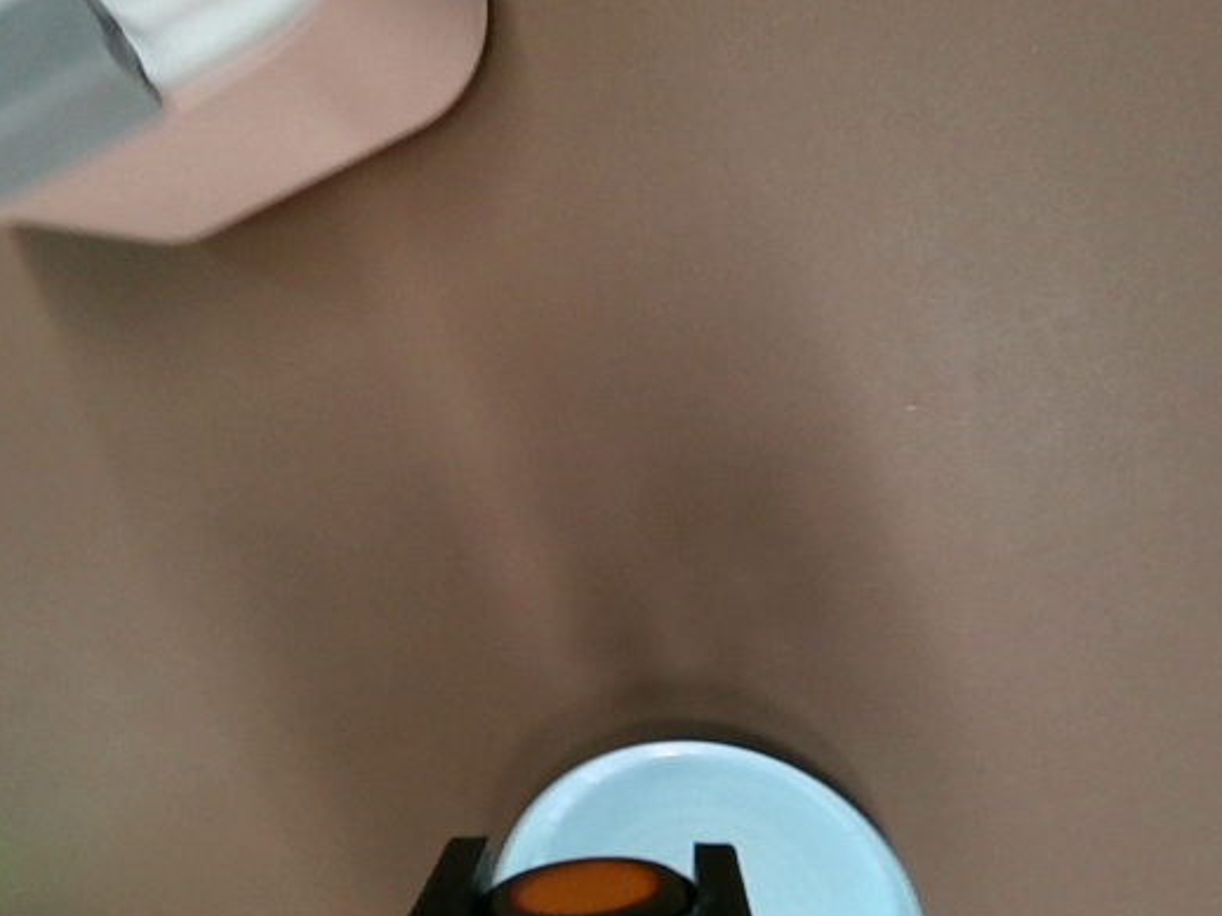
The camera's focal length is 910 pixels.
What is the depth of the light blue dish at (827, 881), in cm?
37.1
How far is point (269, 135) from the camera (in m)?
0.307
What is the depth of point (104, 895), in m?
0.470
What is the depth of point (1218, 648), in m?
0.336
